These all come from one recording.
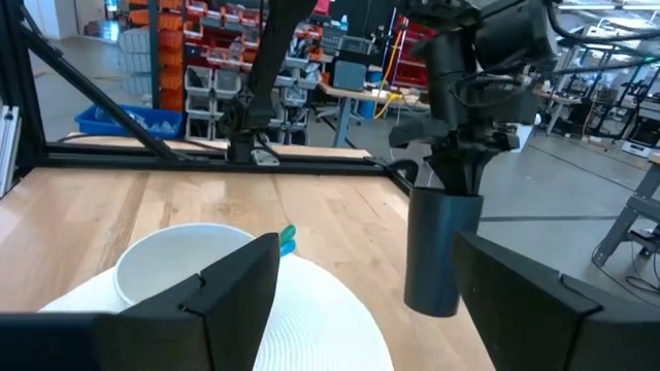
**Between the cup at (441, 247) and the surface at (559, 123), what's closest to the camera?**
cup at (441, 247)

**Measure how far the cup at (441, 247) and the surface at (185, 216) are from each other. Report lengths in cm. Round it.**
40

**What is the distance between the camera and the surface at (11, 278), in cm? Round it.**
37

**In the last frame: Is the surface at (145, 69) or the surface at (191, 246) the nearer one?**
surface at (191, 246)

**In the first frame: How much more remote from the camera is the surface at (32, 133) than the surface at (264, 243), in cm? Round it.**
47

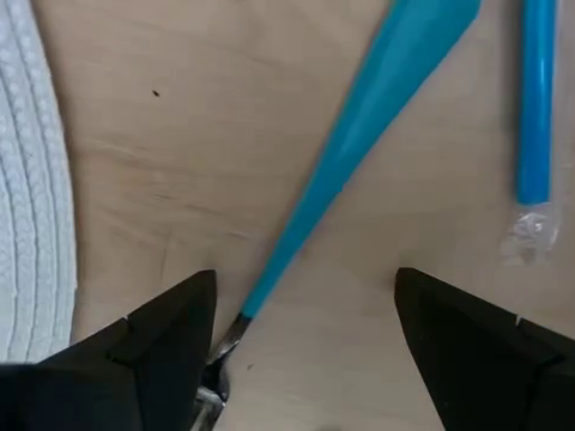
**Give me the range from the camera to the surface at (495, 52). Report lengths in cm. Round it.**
9

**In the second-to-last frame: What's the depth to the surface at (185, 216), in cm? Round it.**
54

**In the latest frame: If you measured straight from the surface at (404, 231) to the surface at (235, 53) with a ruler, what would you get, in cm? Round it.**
6

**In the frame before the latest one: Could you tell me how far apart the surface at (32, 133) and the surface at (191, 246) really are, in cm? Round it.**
41

